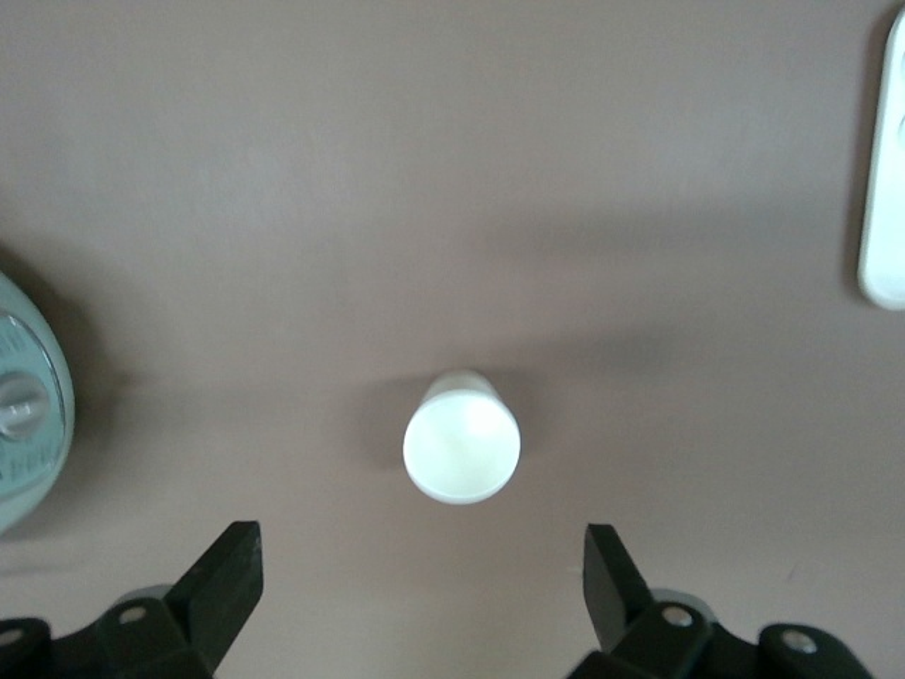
**Question:** Left or right: where is the cup at pixel x=463, y=442 relative to the jaws?
**Answer:** Right.

**Question:** How deep is the cup at pixel x=463, y=442 relative to the fingertips, in the gripper's pointing direction?
**Answer:** About 18.6 centimeters.

